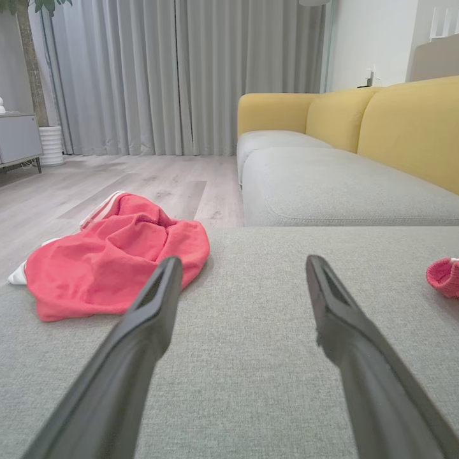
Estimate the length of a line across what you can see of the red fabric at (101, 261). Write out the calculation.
Real size ≈ 19.2 cm
Opposite edges: (31, 291), (197, 222)
Size in the image = sqrt((197 - 31)^2 + (291 - 222)^2) = 180 px
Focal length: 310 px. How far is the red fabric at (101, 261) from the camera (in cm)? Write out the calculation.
Distance = focal length * real size / size in the image = 310 * 19.2 / 180 = 33.1 cm
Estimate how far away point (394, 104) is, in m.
1.30
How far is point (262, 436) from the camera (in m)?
0.19
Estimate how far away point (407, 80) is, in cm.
175.5
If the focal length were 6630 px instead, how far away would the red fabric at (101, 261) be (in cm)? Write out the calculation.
Distance = focal length * real size / size in the image = 6630 * 19.2 / 180 = 707.2 cm
